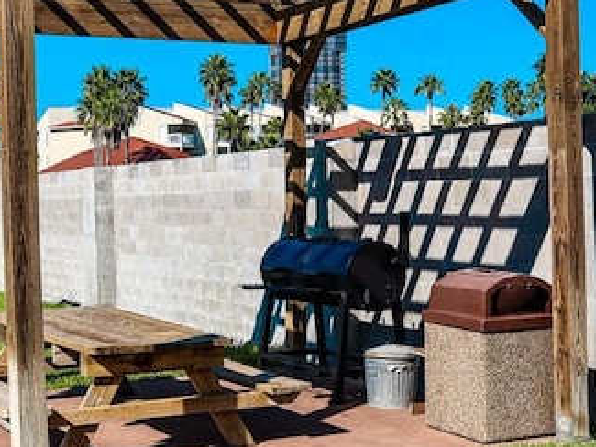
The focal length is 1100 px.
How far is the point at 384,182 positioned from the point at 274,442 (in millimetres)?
2931

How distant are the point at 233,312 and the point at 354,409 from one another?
374 cm

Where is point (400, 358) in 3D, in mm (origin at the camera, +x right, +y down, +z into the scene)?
(685, 904, 7437)

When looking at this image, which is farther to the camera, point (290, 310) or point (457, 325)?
point (290, 310)

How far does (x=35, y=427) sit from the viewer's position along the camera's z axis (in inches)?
198

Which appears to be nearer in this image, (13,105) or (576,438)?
(13,105)

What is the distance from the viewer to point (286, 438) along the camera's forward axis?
6.63 m

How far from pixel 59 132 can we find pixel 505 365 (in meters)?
66.2

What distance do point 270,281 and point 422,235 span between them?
4.07ft

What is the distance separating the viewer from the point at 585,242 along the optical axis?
22.5ft

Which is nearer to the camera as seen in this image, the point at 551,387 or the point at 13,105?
the point at 13,105

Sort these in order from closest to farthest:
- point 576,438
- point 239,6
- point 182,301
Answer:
point 576,438 < point 239,6 < point 182,301

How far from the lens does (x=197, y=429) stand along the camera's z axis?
694cm

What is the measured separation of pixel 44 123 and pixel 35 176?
2760 inches

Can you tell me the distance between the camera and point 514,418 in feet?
21.6

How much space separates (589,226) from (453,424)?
148 centimetres

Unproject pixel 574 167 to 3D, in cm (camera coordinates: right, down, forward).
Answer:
(158, -32, 644)

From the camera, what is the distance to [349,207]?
9214 mm

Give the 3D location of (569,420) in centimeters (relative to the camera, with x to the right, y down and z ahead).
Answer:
(156, 114, 646)

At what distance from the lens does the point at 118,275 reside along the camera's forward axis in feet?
47.2

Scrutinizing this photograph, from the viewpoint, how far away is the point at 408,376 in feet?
24.5

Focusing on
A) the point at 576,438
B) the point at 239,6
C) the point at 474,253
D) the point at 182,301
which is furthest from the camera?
the point at 182,301

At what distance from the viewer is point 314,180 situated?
965 centimetres
